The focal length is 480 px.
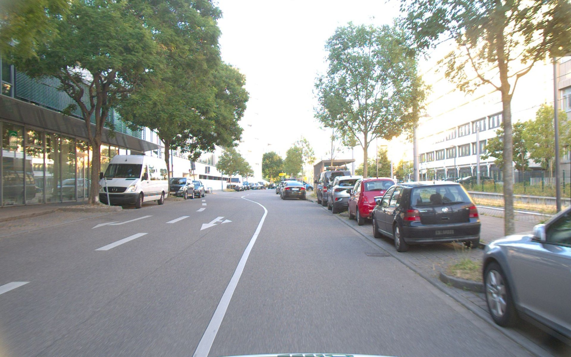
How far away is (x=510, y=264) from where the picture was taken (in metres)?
4.88

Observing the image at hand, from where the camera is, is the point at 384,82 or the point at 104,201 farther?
the point at 104,201

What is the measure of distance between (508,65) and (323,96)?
12872 millimetres

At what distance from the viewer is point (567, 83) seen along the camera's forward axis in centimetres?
4556

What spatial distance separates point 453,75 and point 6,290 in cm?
801

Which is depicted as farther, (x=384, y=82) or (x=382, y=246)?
(x=384, y=82)

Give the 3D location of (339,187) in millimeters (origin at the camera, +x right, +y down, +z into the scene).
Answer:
(2172, 507, 21190)

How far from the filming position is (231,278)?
738cm

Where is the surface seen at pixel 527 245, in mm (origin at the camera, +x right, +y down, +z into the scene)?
(2290, 646, 4628)

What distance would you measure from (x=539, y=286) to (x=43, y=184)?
24.2 m

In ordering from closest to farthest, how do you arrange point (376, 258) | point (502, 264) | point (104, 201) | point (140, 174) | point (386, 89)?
1. point (502, 264)
2. point (376, 258)
3. point (386, 89)
4. point (104, 201)
5. point (140, 174)

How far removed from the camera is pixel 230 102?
33470 millimetres

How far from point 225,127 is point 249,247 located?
2576 centimetres

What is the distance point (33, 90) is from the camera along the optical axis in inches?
890

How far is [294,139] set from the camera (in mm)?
60933

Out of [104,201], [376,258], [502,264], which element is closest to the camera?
[502,264]

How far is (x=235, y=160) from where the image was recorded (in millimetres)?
72913

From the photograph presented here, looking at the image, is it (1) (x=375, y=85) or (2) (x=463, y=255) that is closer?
(2) (x=463, y=255)

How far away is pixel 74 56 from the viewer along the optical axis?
1556 centimetres

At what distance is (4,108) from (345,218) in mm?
13784

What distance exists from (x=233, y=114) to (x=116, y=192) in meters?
11.8

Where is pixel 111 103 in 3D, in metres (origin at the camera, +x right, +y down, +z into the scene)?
(-9.21, -3.53, 24.80)

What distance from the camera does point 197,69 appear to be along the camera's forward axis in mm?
21923
